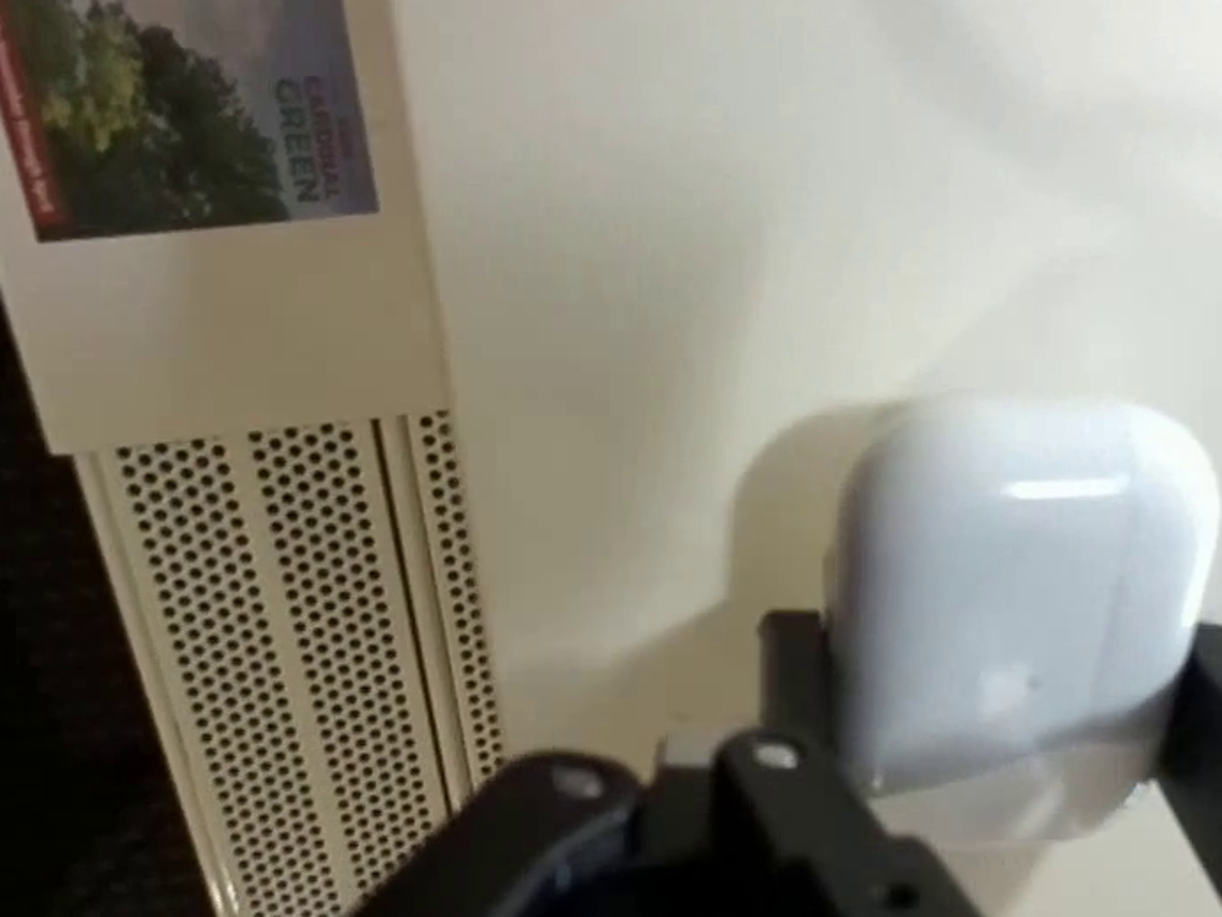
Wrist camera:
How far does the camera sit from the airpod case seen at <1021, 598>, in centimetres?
14.8 centimetres
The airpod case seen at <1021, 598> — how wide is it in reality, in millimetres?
44 millimetres
